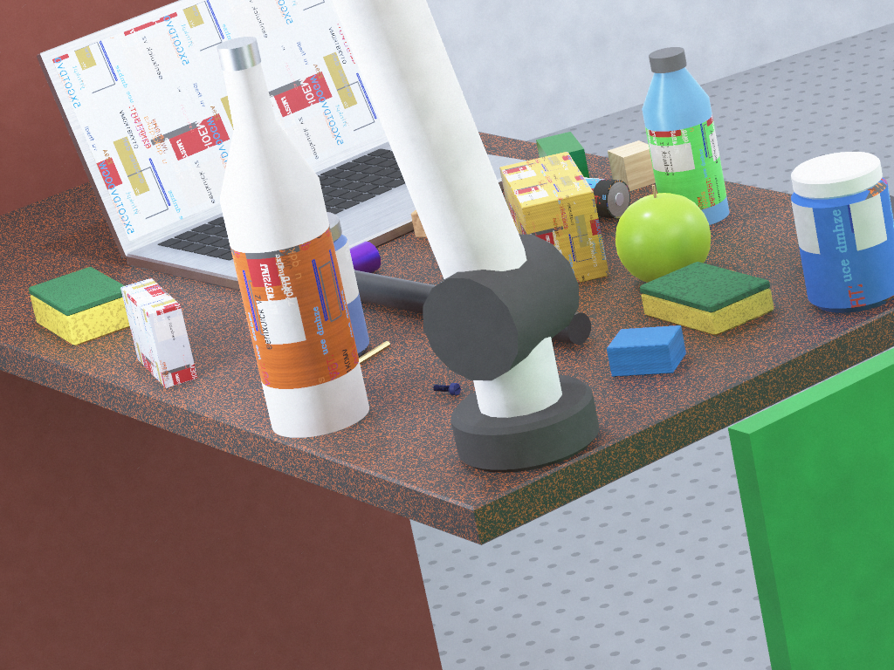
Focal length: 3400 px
- I need the actual distance from the bolt near <450, 388> to the cube near <632, 165>, not the on-screen one. Report lengths in metres.
- 0.46 m
- What depth would a depth sensor at the camera report for the cube near <632, 165>, in metres?
- 2.97 m
- How far does the box near <159, 332> lie from the point of view of this shot, in metres?
- 2.71 m
- I'd like the distance from the camera to the sponge near <706, 297>. Report lengths in metres.
- 2.60 m
